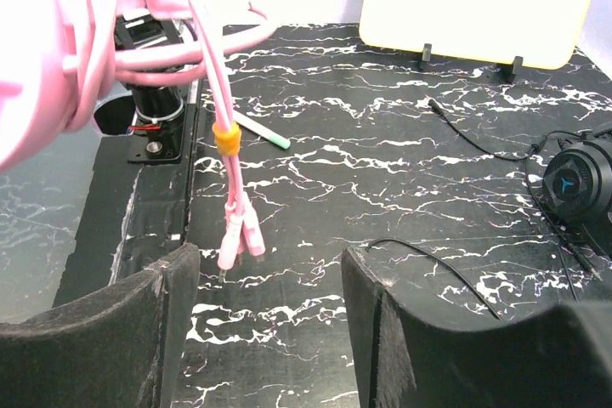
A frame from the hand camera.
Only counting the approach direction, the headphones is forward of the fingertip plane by 18.5 centimetres.
